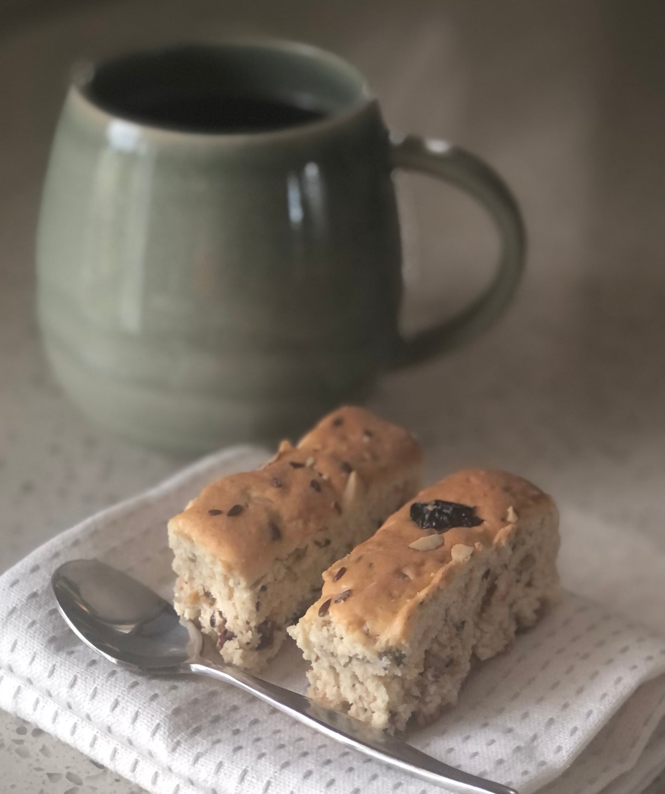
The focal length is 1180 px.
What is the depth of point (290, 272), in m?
0.32
